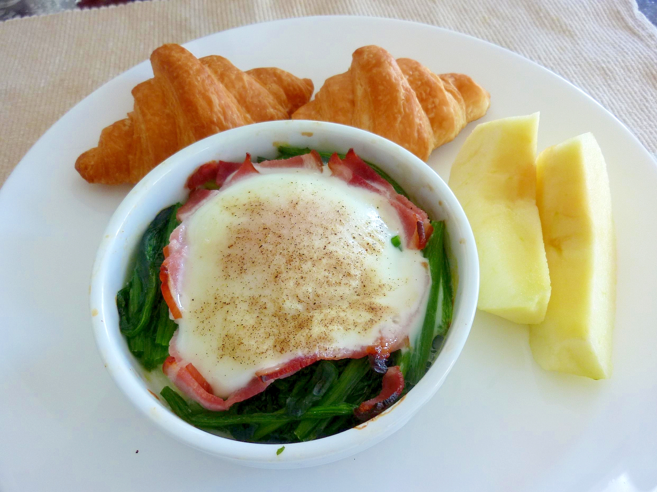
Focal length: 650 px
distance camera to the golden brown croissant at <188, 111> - 8.3 inches
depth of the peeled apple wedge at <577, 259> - 7.2 inches
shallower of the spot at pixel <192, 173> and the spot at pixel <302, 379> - The spot at pixel <302, 379>
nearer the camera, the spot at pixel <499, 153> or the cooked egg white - The cooked egg white
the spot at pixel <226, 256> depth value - 6.6 inches
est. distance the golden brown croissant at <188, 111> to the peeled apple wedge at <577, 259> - 5.1 inches
